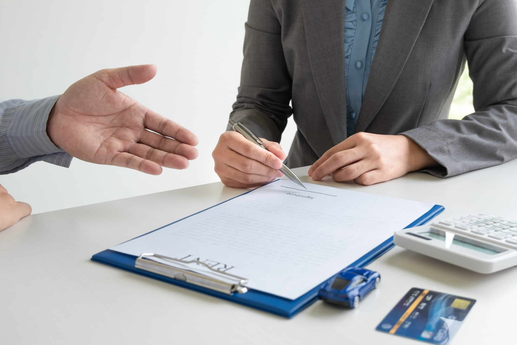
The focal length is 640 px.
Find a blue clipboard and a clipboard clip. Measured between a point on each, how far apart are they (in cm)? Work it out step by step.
Blue clipboard: pixel (252, 294), depth ≈ 57.2 cm
Clipboard clip: pixel (192, 272), depth ≈ 59.3 cm
Difference in the image plane ≈ 5.8 cm
Depth difference = 59.3 - 57.2 = 2.1 cm
Total distance = √(difference in the image plane² + depth difference²) = √(5.8² + 2.1²) = 6.2 cm
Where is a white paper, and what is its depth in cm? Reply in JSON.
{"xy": [284, 234], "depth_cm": 68.5}
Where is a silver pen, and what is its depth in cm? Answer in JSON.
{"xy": [261, 144], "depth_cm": 90.7}
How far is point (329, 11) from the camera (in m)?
1.108
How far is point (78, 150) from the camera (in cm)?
86.4
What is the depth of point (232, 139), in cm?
89.8
